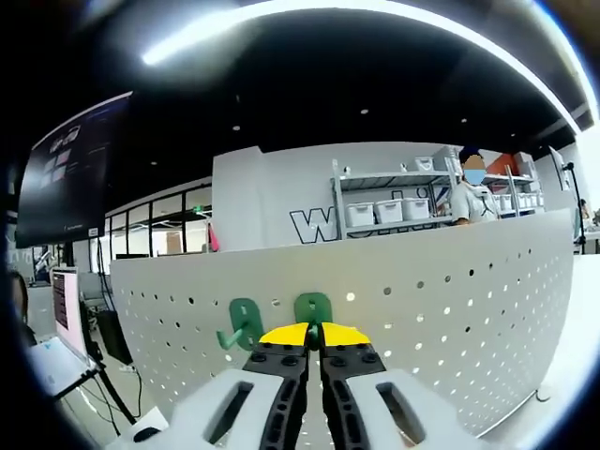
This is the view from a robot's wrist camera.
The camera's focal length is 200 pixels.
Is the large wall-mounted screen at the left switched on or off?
Switched on
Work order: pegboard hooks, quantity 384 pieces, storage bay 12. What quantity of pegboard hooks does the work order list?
384 pieces
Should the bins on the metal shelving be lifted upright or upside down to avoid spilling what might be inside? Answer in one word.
Upright
From where this photo was taken, how far away is the white pegboard located at (x=450, y=319), in metres? Number only.
0.12
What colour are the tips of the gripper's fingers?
Yellow
